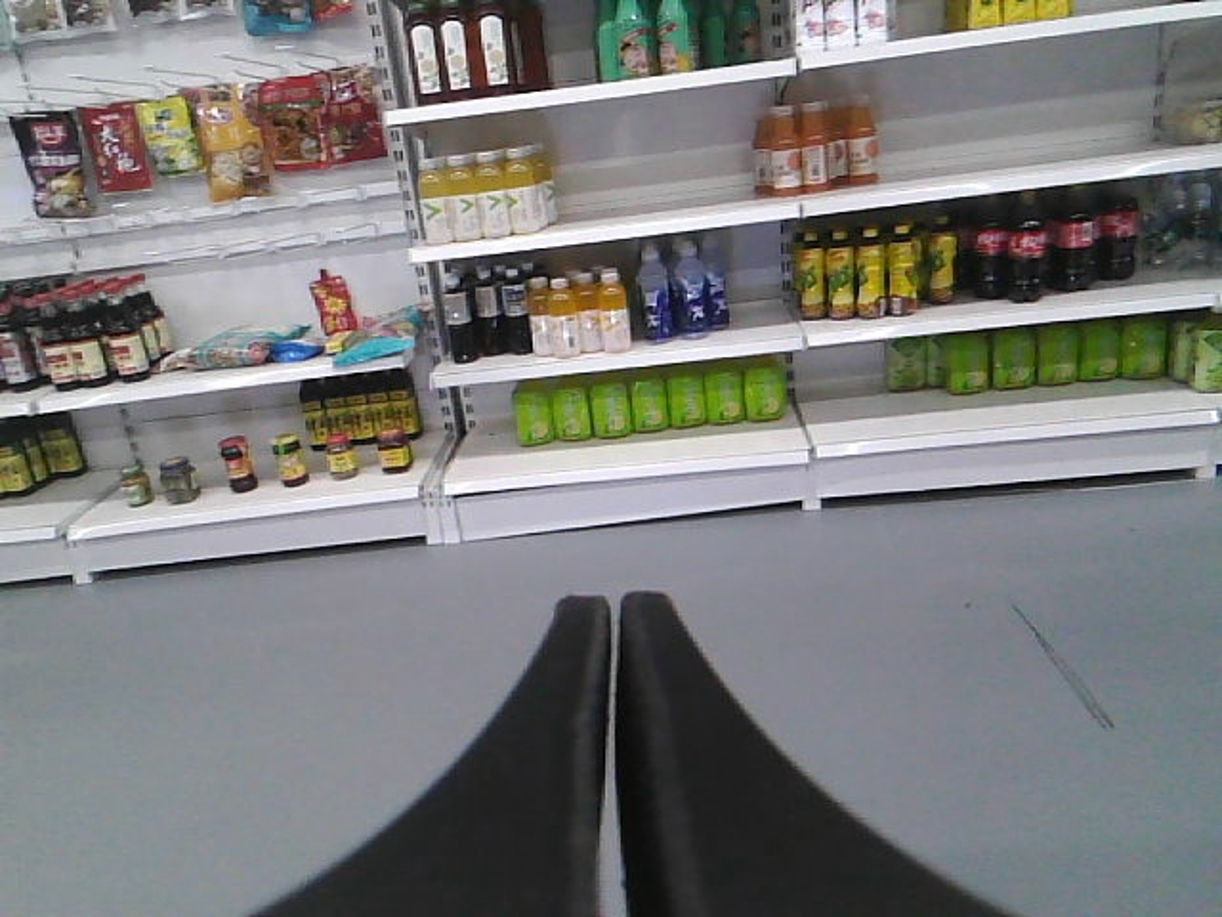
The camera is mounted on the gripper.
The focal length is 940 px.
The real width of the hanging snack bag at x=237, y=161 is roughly 14 centimetres.
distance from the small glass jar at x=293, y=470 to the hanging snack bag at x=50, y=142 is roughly 100 centimetres
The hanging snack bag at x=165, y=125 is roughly 13 centimetres across.
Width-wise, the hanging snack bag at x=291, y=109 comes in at 14 centimetres.
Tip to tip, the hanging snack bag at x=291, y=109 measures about 22 centimetres.
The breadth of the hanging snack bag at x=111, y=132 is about 13 centimetres.
